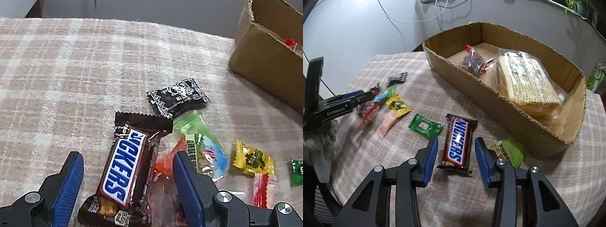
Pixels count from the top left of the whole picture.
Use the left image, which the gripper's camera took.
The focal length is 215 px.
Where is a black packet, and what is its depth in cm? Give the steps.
Pixel: (178, 98)
Edge pixels: (172, 84), (183, 112)
Span in the image = sqrt((183 - 172)^2 + (112 - 84)^2) = 30 px
Physical span: about 2.4 cm
Depth = focal length * physical span / span in the image = 215 * 2.4 / 30 = 17.2 cm
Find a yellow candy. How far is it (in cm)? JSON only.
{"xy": [253, 159], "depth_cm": 13.7}
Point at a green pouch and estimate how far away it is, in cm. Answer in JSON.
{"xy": [199, 148], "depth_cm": 13.3}
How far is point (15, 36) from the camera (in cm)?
19.9
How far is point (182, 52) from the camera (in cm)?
21.3
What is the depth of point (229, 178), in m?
0.136
